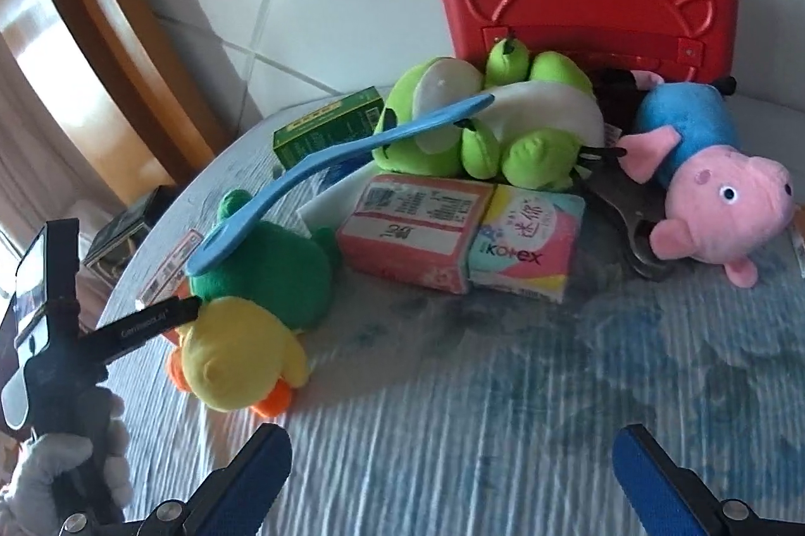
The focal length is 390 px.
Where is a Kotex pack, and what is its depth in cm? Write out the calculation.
Location: (524, 255)
Opposite edges: (478, 230), (572, 250)
Size in the image = √((572 − 478)² + (250 − 230)²) = 96 px
Actual size ≈ 6.8 cm
Depth = focal length × actual size ÷ size in the image = 390 × 6.8 ÷ 96 = 27.6 cm
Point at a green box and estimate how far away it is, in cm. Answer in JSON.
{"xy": [328, 134], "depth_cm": 42.2}
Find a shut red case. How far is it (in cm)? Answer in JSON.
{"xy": [587, 2], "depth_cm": 23.4}
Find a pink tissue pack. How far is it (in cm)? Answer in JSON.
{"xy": [410, 229], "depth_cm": 28.4}
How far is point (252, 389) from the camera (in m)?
0.232
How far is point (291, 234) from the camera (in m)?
0.273
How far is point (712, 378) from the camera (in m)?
0.225
